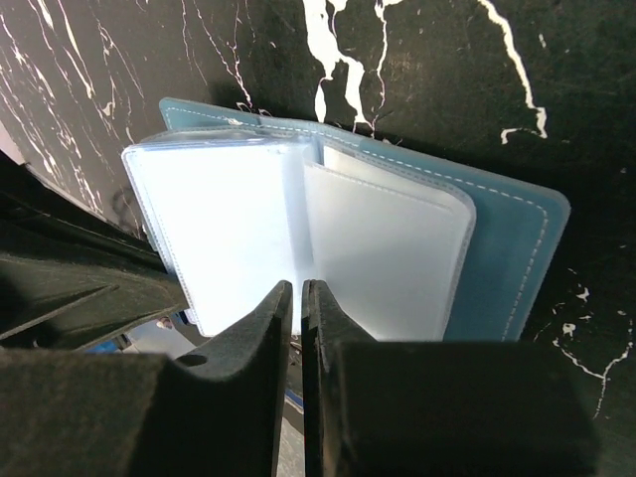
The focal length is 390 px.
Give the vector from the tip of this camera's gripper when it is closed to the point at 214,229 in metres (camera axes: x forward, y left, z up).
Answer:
(0.003, 0.033, 0.022)

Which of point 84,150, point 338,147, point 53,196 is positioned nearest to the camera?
point 338,147

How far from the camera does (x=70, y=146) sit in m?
0.350

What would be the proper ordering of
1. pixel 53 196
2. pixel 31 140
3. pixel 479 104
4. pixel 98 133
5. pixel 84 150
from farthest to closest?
1. pixel 31 140
2. pixel 84 150
3. pixel 98 133
4. pixel 53 196
5. pixel 479 104

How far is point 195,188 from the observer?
143 millimetres

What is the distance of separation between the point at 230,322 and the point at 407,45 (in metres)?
0.138

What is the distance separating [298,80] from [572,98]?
0.261 feet

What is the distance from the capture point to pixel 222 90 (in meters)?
0.158

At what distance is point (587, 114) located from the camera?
0.080 m

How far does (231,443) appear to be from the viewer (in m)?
0.059

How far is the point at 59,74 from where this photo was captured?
0.274 m

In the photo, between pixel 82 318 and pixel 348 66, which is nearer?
pixel 348 66

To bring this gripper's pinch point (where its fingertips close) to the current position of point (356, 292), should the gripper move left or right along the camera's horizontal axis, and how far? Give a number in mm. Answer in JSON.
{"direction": "right", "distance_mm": 22}

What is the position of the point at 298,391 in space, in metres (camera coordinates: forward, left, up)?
(0.285, 0.015, -0.109)

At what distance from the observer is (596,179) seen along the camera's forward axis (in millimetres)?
85

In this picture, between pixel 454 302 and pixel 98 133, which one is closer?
pixel 454 302

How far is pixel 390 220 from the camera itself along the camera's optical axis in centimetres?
11.8

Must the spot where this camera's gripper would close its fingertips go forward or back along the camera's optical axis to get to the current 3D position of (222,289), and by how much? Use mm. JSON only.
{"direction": "forward", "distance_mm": 22}

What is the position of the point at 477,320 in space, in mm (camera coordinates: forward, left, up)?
(121, -49, -24)

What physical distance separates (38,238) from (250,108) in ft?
0.319

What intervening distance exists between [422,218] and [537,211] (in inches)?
1.13

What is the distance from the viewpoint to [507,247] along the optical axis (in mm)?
102

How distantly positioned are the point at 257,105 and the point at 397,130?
62mm

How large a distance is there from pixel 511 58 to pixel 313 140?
63mm

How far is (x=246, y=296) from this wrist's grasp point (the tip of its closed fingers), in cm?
3.3

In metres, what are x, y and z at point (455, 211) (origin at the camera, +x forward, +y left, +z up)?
(0.103, -0.036, 0.008)

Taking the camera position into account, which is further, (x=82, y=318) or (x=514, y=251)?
(x=82, y=318)
